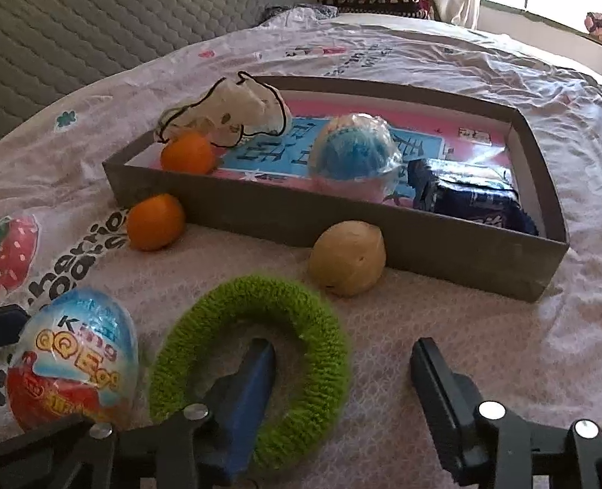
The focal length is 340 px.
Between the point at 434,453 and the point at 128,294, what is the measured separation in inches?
6.22

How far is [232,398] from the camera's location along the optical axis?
0.083 m

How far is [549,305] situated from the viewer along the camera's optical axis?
13.1 cm

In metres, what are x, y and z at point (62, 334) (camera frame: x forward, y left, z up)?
(0.095, 0.087, -0.030)

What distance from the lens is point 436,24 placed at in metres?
1.191

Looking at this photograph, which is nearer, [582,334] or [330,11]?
[582,334]

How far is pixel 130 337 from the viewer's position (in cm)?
11.6

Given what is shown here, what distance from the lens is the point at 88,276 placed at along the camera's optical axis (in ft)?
0.561

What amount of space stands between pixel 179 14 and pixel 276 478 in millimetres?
1120

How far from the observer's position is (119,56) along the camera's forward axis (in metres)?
0.673

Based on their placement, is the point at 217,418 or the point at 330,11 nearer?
the point at 217,418

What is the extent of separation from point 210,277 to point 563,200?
255 millimetres

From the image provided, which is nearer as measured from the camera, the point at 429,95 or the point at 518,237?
the point at 518,237

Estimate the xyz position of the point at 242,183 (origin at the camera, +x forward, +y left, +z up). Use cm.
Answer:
(17.0, 3.1, 3.1)

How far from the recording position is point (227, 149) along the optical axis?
271 millimetres

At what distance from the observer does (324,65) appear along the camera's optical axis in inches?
18.88

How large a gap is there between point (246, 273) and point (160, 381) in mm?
71

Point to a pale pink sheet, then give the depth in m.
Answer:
(593, 217), 0.179 m
